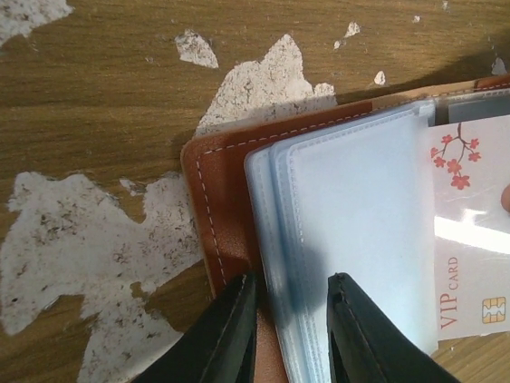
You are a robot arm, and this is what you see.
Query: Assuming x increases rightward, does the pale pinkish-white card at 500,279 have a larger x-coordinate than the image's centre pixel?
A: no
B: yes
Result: B
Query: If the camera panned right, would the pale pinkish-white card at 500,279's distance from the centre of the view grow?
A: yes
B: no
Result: B
